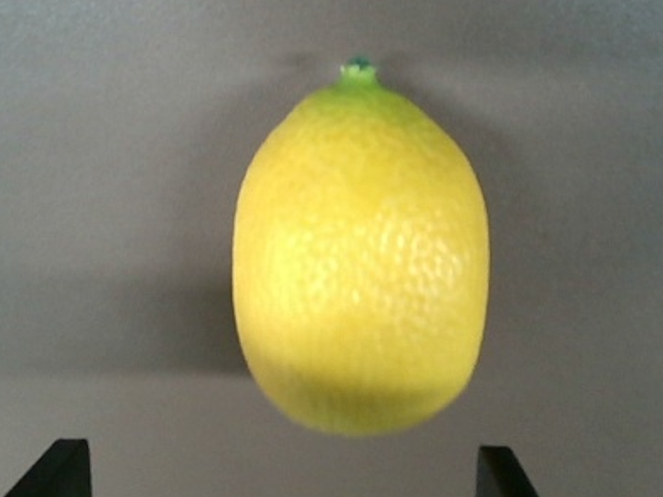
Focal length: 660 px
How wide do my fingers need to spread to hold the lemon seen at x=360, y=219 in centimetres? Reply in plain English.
5.8 cm
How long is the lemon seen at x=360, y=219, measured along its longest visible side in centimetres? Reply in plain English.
It measures roughly 9.3 cm.
